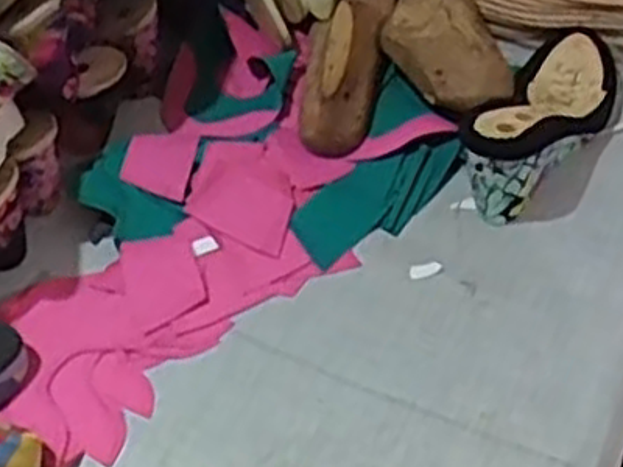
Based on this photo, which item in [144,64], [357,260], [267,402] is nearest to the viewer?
[267,402]

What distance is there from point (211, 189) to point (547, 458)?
32.4 centimetres

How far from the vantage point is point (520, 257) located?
75.7 centimetres

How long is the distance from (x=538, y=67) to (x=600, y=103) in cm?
7.3

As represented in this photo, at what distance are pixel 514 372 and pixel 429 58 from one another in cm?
27.9

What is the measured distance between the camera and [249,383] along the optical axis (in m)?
0.697

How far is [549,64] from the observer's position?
0.857 meters

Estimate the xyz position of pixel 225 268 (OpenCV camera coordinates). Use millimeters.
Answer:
(-64, 26, 754)

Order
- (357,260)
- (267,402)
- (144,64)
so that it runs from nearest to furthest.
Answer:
(267,402), (357,260), (144,64)

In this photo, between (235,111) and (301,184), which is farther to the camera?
(235,111)

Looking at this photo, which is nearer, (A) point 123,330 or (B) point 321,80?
(A) point 123,330

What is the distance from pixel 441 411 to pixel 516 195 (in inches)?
6.95

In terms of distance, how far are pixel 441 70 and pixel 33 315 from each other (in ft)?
1.219

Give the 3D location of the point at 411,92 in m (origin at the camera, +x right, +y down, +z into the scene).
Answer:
(0.087, -0.122, 0.875)

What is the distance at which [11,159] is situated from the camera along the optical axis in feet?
2.438

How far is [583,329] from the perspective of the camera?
70.8 centimetres

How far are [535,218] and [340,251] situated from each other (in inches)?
5.93

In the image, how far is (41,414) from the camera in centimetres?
67.7

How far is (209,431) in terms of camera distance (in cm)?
67.2

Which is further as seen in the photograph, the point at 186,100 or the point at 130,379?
the point at 186,100

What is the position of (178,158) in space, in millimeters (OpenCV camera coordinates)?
(-109, -62, 826)

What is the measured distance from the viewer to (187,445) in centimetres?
66.5

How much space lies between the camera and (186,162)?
0.822 meters
